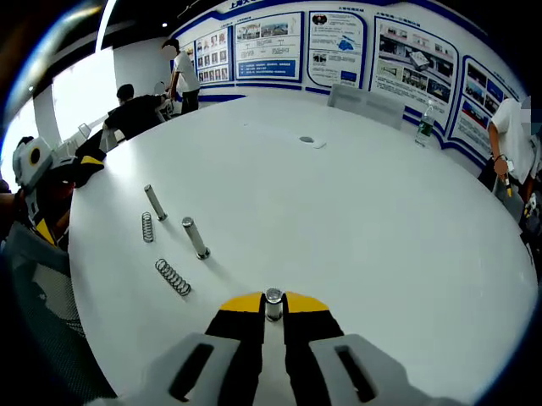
### Work out how far point (418, 280) is from the camera's viewpoint.
0.160 m

### Work out how far point (241, 275) is from the camera's viewpoint.
0.177 m

### Work out how far point (239, 233) is from the camera's viewpoint.
0.216 m

